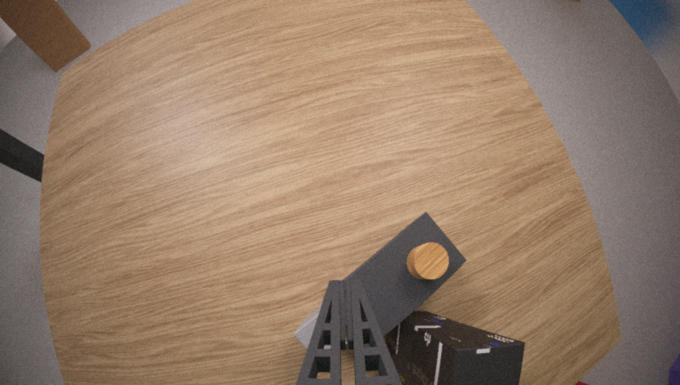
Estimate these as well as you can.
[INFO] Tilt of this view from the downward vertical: 17 deg
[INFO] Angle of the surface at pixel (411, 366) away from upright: 0 deg
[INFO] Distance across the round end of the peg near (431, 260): 1.1 inches
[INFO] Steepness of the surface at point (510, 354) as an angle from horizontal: 0 deg
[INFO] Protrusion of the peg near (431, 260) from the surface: 0.9 inches
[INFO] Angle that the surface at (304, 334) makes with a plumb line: 90 deg
